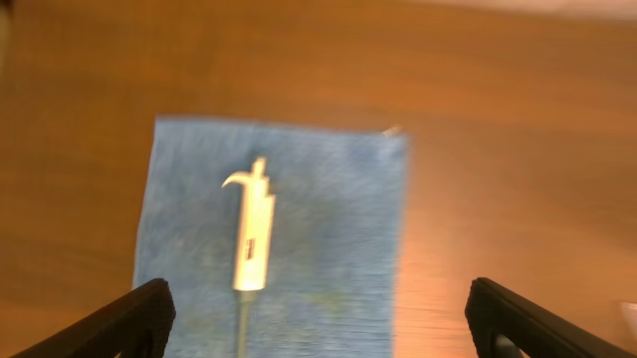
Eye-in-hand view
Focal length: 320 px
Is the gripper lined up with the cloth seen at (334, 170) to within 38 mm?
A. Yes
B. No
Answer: B
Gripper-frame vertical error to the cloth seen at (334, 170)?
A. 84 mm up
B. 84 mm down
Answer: B
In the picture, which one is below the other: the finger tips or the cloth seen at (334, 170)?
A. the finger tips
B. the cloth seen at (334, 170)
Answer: A
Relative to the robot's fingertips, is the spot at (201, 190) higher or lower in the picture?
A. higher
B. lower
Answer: A
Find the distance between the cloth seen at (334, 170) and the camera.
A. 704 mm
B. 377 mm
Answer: B
